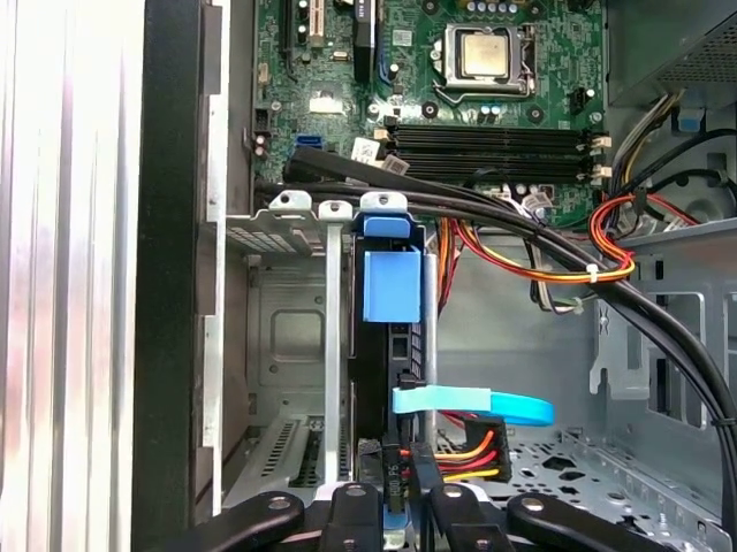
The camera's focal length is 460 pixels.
**Guess how far pixel (x=70, y=31) is from the lens. Tell me briefly.**
Maybe 32.1cm.

**Guess how far pixel (x=651, y=132) is from the lens. Tell me briefly.**
Maybe 31.4cm.

**Guess how far pixel (x=431, y=56) is from the lens. Tell me briefly.**
Maybe 31.6cm.

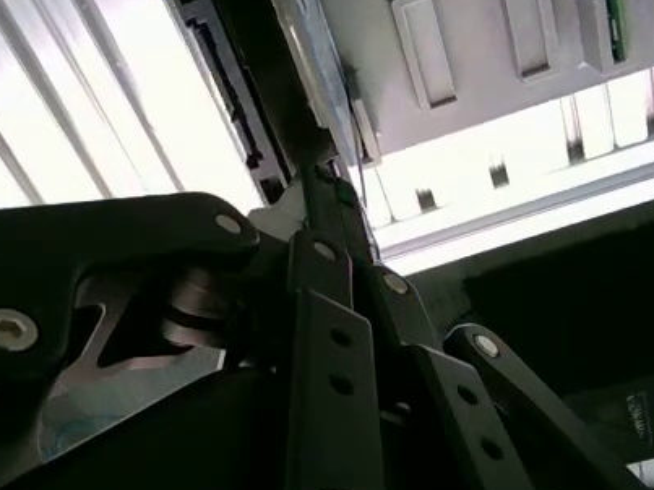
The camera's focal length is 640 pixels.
**Guess how far pixel (x=596, y=229) is from the lens. Tell me briefly.**
Maybe 131.7cm.

**Guess how far pixel (x=512, y=279) is from the lens. Tell me briefly.**
Maybe 133.2cm.

**Guess how far pixel (x=448, y=322) is from the lens. Tell me briefly.**
Maybe 143.9cm.

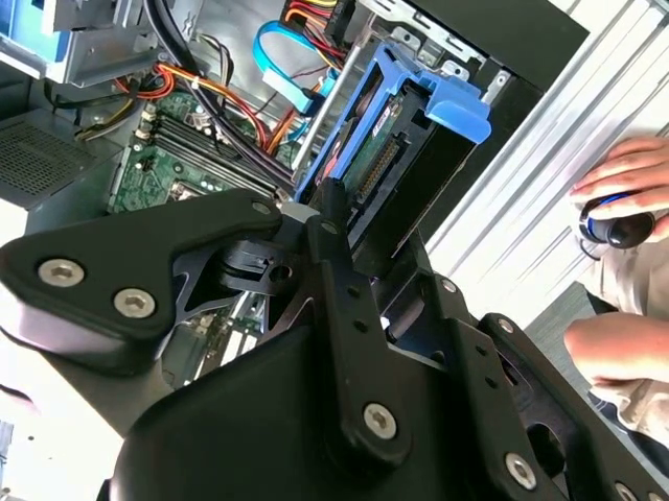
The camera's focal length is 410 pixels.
**Guess how far pixel (x=376, y=365) is from the lens. Tell me briefly.**
Maybe 7.5cm.

**Guess how far pixel (x=596, y=211) is from the lens. Tell me briefly.**
Maybe 41.5cm.

**Guess how far pixel (x=134, y=407) is from the lens. Tell me briefly.**
Maybe 6.4cm.

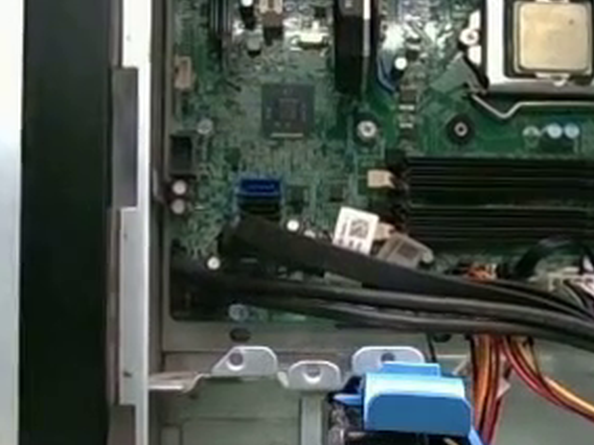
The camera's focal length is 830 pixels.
**Guess how far pixel (x=490, y=343) is from the lens. Tell me briefly.**
Maybe 27.7cm.

**Guess how far pixel (x=34, y=381) is from the lens. Tell me briefly.**
Maybe 17.8cm.

**Guess how far pixel (x=201, y=124) is from the lens. Tell me briefly.**
Maybe 34.6cm.

